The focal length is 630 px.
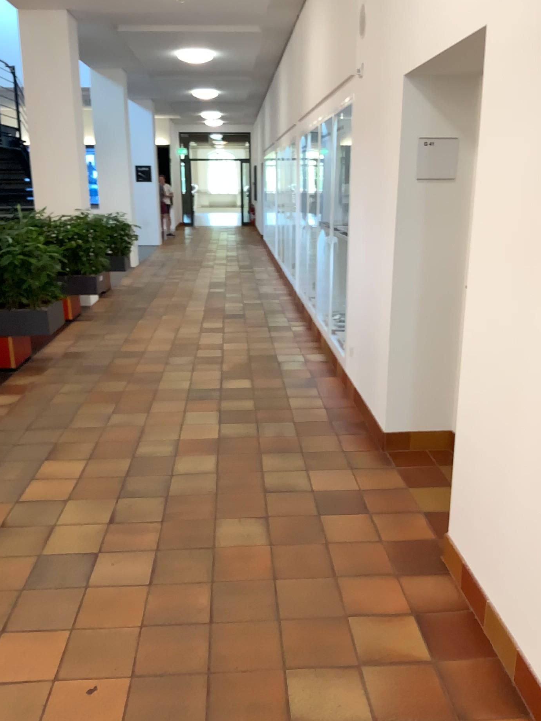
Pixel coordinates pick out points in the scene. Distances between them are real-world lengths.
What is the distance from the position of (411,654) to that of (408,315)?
1.93 metres

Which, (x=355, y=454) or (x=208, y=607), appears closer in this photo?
(x=208, y=607)

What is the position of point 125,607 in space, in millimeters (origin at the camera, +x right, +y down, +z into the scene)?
(-555, 946, 2429)

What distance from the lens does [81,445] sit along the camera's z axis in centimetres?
389

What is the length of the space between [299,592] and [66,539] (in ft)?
3.64

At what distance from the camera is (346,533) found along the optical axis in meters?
2.93

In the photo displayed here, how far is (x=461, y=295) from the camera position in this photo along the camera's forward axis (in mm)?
3637

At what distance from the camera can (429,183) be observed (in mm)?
3415

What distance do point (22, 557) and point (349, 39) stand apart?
4233 millimetres

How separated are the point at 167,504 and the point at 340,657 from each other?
1.32 metres

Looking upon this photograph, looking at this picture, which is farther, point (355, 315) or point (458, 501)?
point (355, 315)

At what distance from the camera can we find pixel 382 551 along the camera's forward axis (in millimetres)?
2779

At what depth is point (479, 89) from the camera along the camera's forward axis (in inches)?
127

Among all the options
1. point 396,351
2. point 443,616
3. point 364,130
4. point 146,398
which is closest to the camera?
point 443,616

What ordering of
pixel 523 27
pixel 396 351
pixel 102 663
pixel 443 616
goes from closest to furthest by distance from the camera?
pixel 523 27
pixel 102 663
pixel 443 616
pixel 396 351

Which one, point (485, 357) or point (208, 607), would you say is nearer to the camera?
point (485, 357)

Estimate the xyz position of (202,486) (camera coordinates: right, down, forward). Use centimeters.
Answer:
(-37, 68, 340)

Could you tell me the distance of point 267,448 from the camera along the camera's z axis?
12.7 feet

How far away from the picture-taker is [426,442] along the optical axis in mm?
3877

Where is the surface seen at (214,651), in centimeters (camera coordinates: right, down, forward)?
(-20, 101, 220)

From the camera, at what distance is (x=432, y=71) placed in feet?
10.2

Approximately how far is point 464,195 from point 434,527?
1.79 metres

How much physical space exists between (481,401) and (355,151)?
2.66 metres
